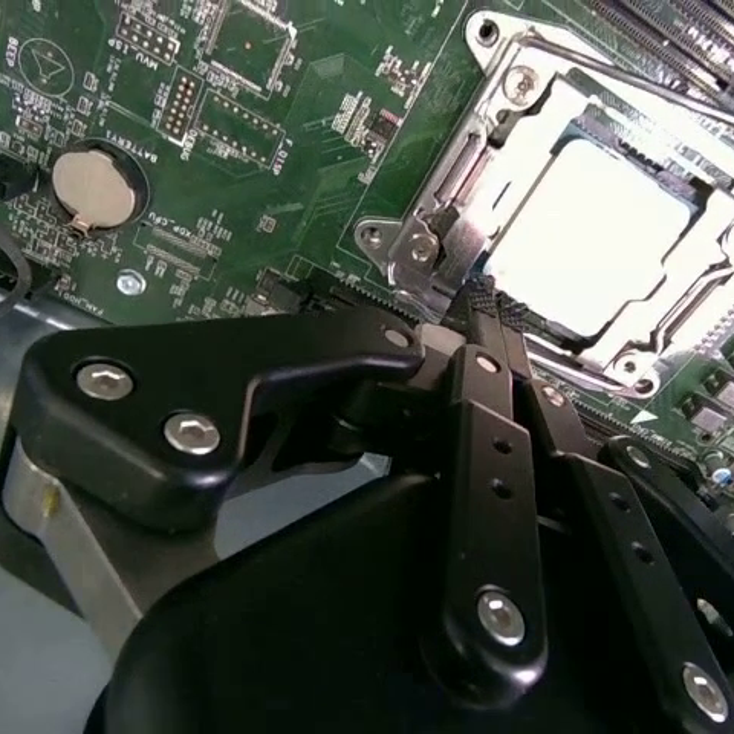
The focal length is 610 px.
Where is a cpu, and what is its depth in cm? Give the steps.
Position in the image: (606, 236)
Opposite edges: (542, 314), (639, 171)
Size in the image = sqrt((639 - 542)^2 + (314 - 171)^2) = 173 px
Actual size: about 4.3 cm
Distance from the camera = focal length * actual size / size in the image = 610 * 4.3 / 173 = 15.2 cm
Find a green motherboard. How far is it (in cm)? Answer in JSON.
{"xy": [254, 90], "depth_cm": 14.3}
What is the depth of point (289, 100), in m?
0.144
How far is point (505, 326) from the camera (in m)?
0.146
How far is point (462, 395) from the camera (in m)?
0.103
